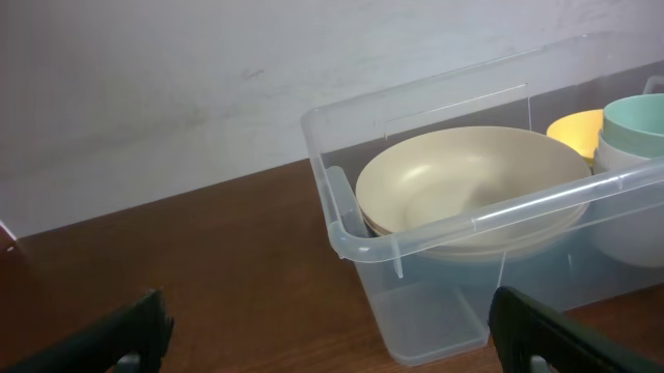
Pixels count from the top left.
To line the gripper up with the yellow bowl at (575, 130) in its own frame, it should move 26.9 centimetres to the right and 3.4 centimetres down.
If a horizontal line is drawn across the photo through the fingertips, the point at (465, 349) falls below it.
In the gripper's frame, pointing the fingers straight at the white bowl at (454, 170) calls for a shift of 14.2 centimetres to the right and 8.3 centimetres down.
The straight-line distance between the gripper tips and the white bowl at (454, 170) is 33.6 centimetres.
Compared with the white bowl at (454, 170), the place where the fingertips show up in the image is lower.
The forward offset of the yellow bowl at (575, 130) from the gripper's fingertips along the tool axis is 29.2 centimetres.
